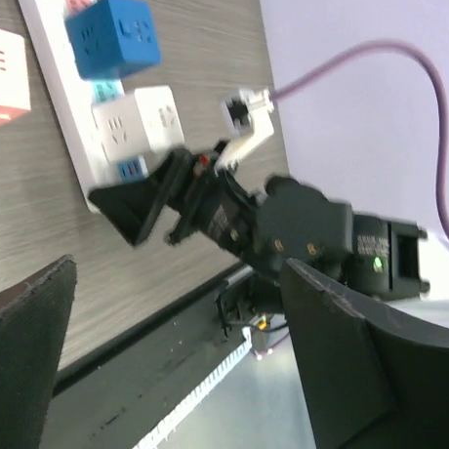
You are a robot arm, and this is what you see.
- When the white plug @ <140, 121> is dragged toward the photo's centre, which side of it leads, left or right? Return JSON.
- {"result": "right"}
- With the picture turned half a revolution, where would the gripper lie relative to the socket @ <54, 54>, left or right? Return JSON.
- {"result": "left"}
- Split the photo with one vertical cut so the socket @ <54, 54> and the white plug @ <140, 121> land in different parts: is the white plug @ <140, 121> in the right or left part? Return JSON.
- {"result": "right"}
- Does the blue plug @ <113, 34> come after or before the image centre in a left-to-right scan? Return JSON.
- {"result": "before"}
